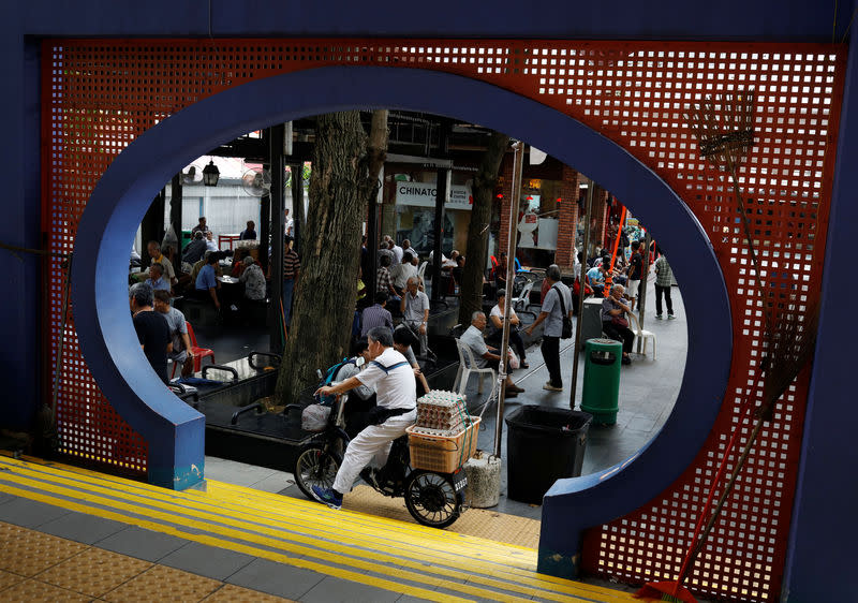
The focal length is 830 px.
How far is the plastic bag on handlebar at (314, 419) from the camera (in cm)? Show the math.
Edges: (301, 415), (329, 415)
Physical size ≈ 24.2 cm
Size in the image = 329 - 301 = 28 px
Distance = focal length · physical size / size in the image = 830 · 24.2 / 28 = 717.4 cm
